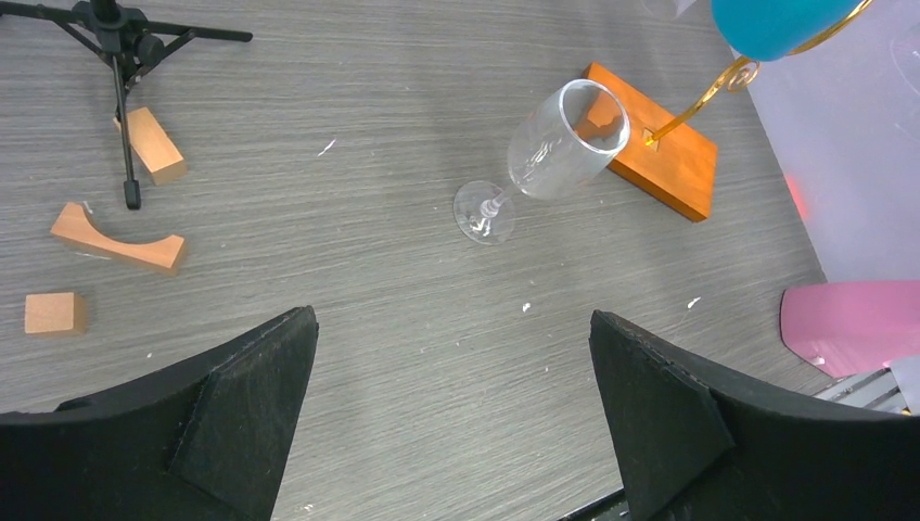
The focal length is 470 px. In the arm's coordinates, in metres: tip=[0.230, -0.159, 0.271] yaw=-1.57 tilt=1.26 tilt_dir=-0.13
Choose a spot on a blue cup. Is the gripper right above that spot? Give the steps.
Blue cup: pixel (765, 26)
Where the gripper would land: (328, 390)
Offset right in the image ≈ 0.252 m
Offset up in the image ≈ 0.245 m
Image right, in the arm's axes = (cos(yaw), sin(yaw)) = (cos(-1.57), sin(-1.57)) = (0.001, -1.000)
Image up, in the arm's axes = (-sin(yaw), cos(yaw)) = (1.000, 0.001)
Move = offset right × image right + offset up × image up = 0.252 × (0.001, -1.000) + 0.245 × (1.000, 0.001) = (0.245, -0.252) m
Target = tip + move = (0.230, -0.159) + (0.245, -0.252) = (0.475, -0.411) m
Distance to move = √(0.245² + (-0.252)²) = 0.351 m
Lined up (within 0.02 m)? 0.351 ≥ 0.02, so no
